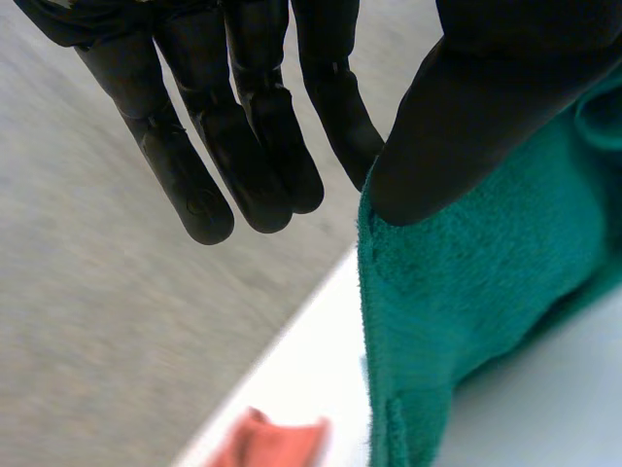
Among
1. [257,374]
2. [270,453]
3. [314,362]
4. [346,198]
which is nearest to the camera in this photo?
[270,453]

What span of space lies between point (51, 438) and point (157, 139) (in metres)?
0.617

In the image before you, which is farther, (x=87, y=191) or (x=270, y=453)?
(x=87, y=191)

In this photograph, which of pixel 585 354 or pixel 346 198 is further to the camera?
pixel 346 198

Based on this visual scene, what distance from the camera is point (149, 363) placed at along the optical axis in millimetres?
609

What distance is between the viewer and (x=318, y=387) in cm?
47.9

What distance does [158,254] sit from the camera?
2.084ft

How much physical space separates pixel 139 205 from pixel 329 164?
1.258 ft

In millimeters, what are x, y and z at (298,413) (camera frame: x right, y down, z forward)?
(-16, 215, 464)

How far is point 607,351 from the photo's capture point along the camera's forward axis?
0.268 m

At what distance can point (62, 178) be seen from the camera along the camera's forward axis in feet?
1.920

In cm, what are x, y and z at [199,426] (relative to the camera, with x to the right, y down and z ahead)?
(-18.7, 31.6, 63.1)

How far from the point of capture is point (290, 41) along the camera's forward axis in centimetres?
79.9

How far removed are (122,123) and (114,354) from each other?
0.376 metres

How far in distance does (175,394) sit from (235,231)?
11.51 inches

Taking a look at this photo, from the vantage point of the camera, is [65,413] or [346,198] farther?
[346,198]

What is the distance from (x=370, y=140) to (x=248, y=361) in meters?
0.611

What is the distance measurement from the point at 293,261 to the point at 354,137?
1.994 ft

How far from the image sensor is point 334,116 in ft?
0.484

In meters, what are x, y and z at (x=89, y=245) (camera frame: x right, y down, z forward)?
(-0.346, 0.014, 0.591)

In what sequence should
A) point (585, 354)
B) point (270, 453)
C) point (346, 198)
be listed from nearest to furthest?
point (585, 354) → point (270, 453) → point (346, 198)

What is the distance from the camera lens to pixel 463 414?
0.299 m

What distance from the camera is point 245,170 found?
0.130 m
